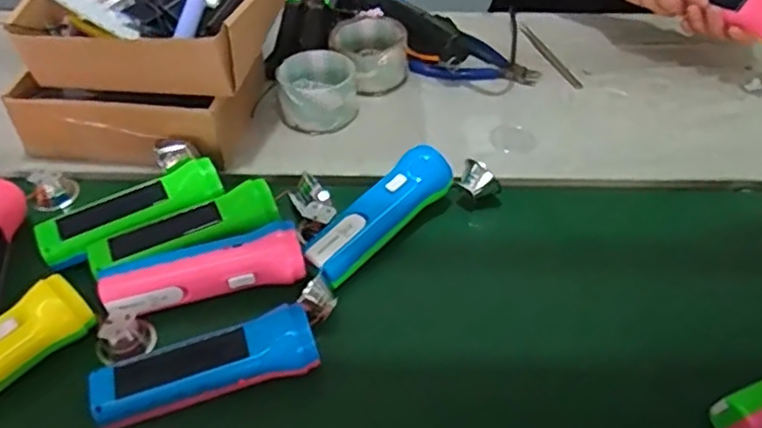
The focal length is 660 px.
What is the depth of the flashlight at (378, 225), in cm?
57.9
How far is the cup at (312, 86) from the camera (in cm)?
71.3
